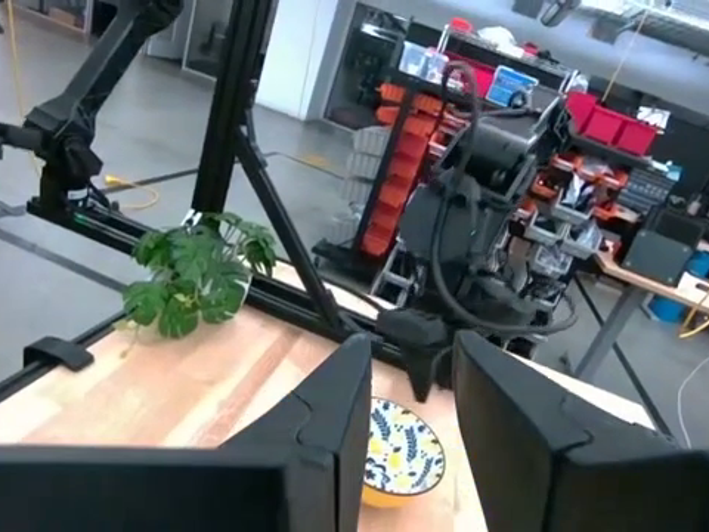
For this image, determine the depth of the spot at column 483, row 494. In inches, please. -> The spot at column 483, row 494 sits about 3.3 inches away.
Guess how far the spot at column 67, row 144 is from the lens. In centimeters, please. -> The depth is 68.1 centimeters.
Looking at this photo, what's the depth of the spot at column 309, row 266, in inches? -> Approximately 25.6 inches.
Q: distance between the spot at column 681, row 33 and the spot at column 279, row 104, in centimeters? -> Around 403.0 centimeters, point to point.
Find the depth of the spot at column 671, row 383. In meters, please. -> Approximately 3.017 meters.
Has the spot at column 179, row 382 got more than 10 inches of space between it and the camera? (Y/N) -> Y.
